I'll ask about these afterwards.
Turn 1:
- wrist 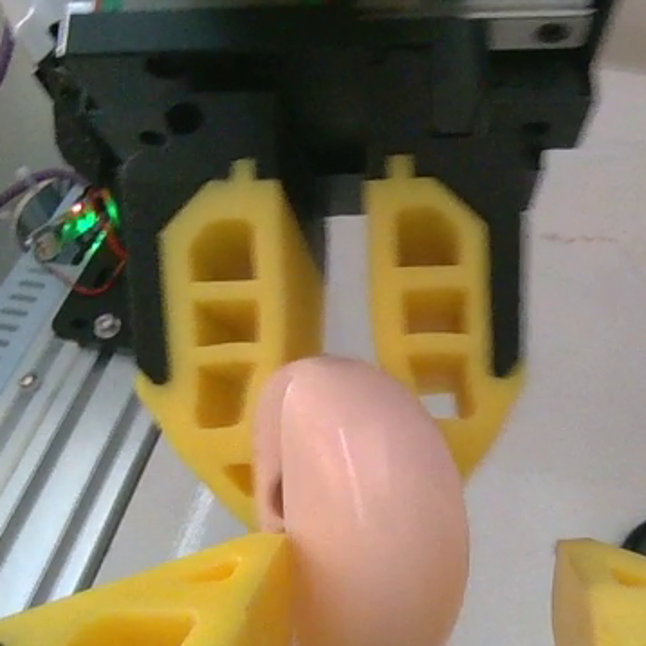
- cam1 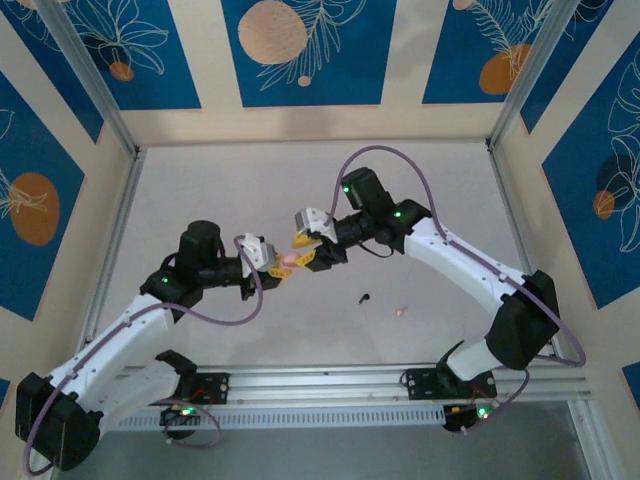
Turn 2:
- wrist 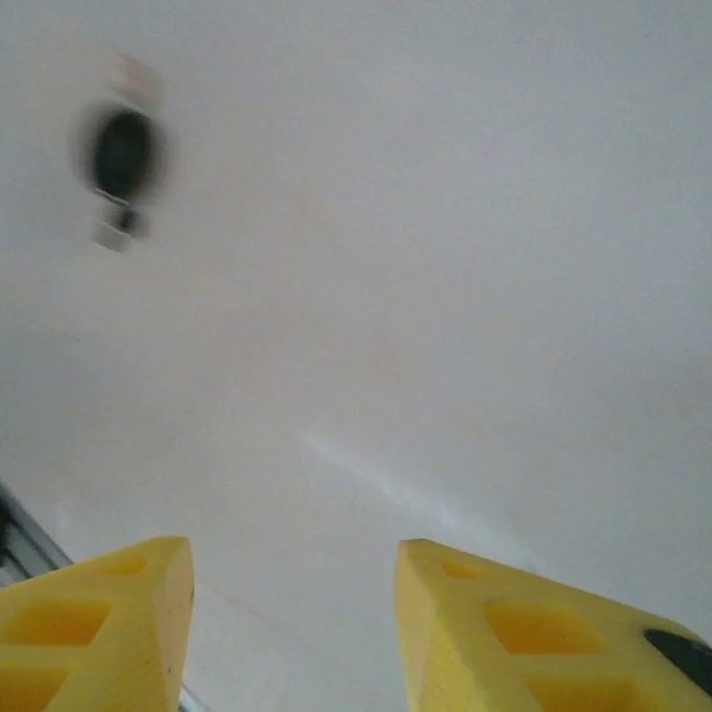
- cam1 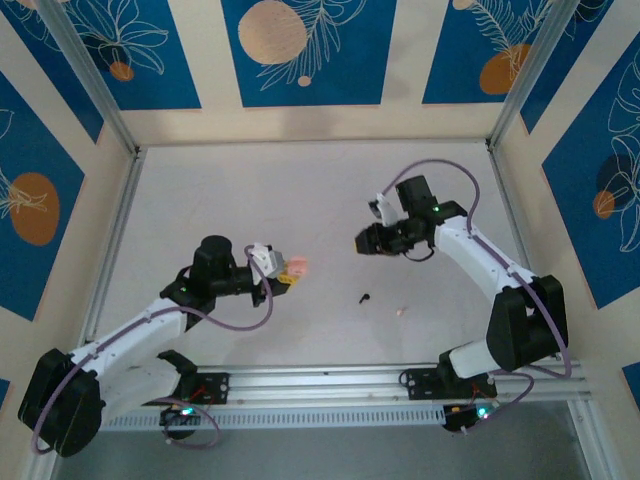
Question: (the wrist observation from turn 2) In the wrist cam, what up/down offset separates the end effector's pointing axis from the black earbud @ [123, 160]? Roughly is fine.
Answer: Up by 0.03 m

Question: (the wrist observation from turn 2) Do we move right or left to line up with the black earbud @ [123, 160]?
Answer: Left

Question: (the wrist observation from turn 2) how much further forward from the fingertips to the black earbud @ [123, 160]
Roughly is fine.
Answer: 0.24 m

